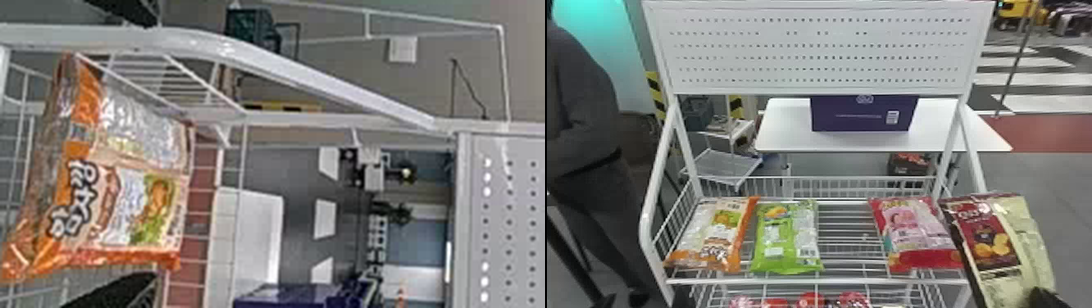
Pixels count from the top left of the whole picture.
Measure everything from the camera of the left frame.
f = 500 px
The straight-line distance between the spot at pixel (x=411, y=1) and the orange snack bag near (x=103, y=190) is 2.12 metres.
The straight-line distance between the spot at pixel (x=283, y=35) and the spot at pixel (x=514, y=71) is 1.05 metres.
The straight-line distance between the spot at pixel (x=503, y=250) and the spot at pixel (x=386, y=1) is 1.98 metres.
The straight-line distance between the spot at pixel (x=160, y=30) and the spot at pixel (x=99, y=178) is 0.14 metres.
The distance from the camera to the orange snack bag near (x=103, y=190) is 0.41 metres.
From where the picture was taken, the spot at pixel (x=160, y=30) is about 0.34 metres away.
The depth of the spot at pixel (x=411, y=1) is 2.24 metres.
